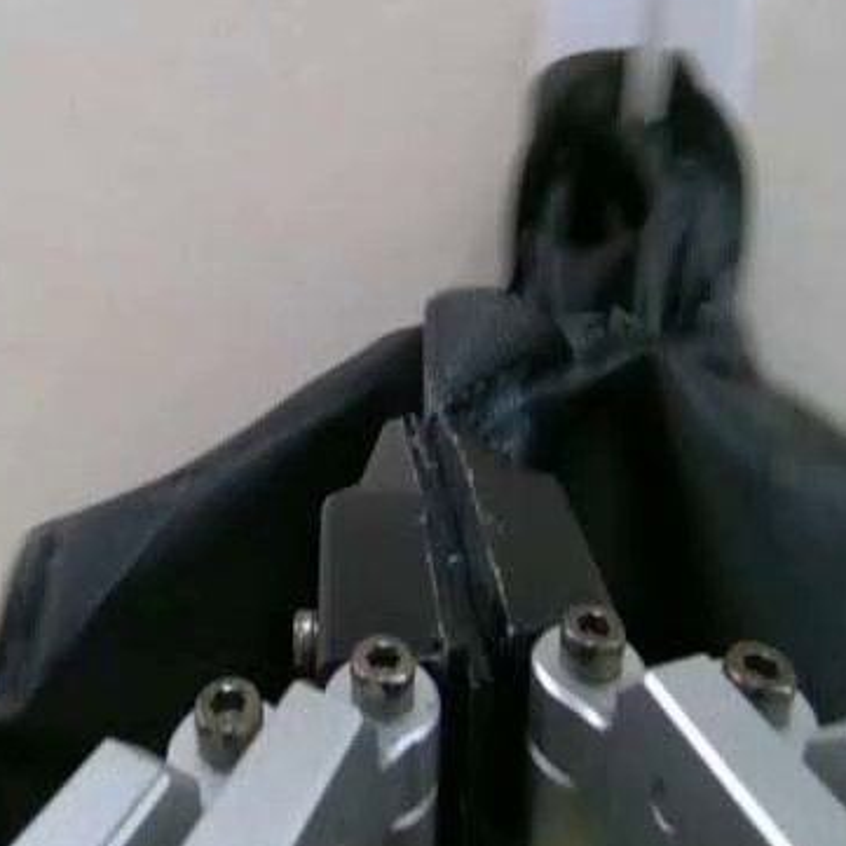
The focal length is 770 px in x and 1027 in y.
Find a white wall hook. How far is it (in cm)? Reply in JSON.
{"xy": [659, 3], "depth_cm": 20.1}
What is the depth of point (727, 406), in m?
0.146
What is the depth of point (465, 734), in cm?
9.4
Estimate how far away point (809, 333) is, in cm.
18.6
